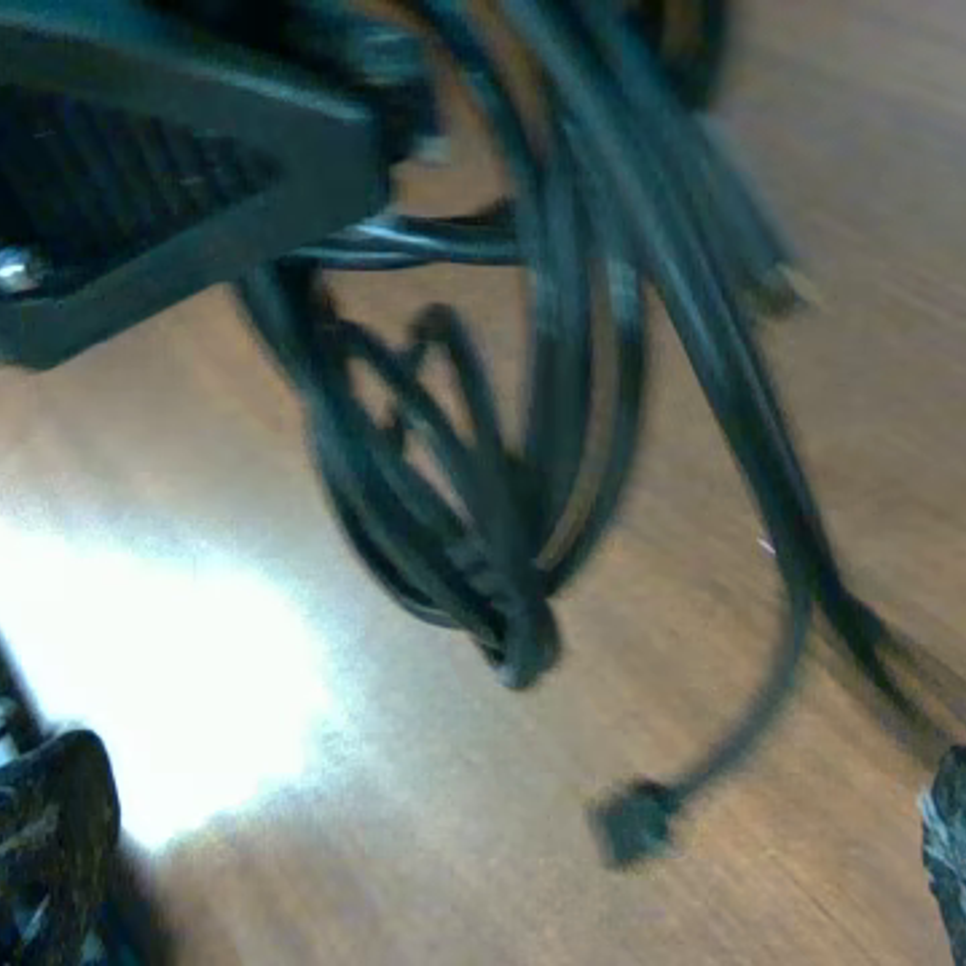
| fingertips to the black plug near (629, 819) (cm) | 30.4 |
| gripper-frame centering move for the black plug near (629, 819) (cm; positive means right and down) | [4.2, 21.8] |
